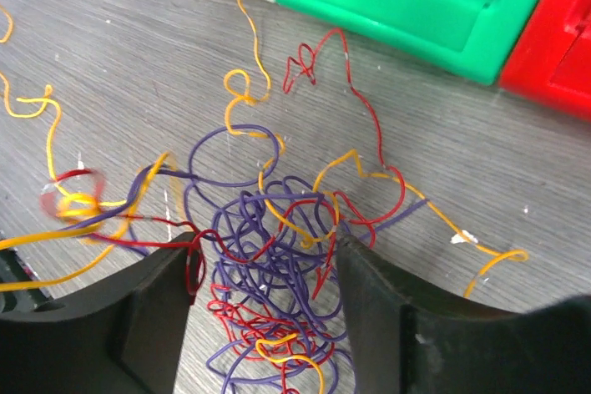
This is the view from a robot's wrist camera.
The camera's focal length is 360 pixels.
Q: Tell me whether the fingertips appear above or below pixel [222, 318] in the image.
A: above
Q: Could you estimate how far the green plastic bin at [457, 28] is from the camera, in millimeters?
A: approx. 139 millimetres
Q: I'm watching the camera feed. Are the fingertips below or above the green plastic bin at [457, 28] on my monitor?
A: below
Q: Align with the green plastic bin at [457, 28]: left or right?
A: right
